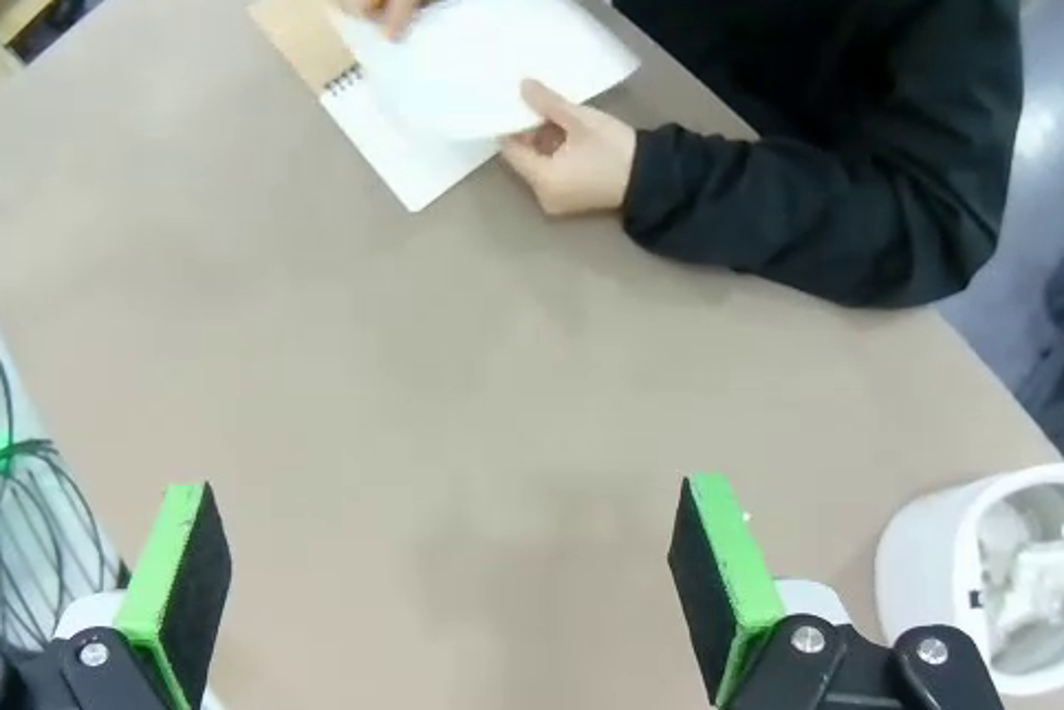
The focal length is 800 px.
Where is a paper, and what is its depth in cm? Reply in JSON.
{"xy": [446, 80], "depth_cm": 63.8}
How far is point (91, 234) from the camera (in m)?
0.63
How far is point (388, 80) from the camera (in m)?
0.64
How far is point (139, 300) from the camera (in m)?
0.61
